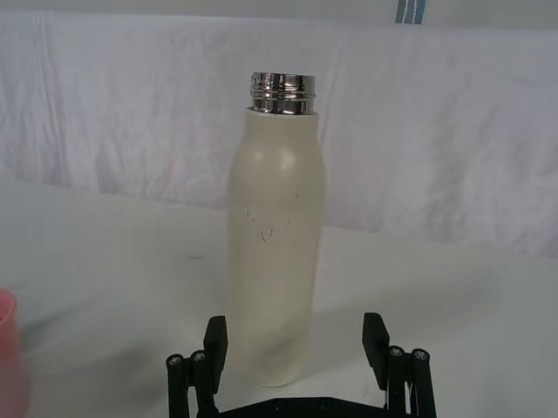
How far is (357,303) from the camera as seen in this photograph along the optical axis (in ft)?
1.255

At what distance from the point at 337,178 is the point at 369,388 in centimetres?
38.8

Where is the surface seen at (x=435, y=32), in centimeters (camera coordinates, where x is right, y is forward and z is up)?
(22.3, 49.6, 26.5)

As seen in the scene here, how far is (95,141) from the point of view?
0.684m

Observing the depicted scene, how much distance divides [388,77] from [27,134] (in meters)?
0.723

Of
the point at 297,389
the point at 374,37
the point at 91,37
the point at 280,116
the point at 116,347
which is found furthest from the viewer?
the point at 91,37

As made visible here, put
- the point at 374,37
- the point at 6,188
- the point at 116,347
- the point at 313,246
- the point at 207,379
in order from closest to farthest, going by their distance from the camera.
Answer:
1. the point at 207,379
2. the point at 313,246
3. the point at 116,347
4. the point at 374,37
5. the point at 6,188

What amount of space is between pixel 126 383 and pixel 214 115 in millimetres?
463

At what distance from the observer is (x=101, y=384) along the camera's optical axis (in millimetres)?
263

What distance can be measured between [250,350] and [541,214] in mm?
548

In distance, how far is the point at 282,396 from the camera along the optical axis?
0.263 m

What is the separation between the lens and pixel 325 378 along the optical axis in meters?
0.282

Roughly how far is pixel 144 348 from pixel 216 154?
1.336ft

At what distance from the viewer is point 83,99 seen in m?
0.656

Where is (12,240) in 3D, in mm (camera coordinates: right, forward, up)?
(-371, 468, -36)

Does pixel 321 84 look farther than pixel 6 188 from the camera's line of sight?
No

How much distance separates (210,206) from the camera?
0.681 m

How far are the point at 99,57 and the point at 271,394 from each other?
64.2 centimetres

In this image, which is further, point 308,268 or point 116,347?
point 116,347

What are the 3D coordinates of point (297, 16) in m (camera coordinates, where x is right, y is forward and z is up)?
(0.032, 0.707, 0.412)

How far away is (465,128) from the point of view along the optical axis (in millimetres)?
532

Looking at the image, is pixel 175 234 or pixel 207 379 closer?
pixel 207 379

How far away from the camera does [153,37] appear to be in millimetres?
585
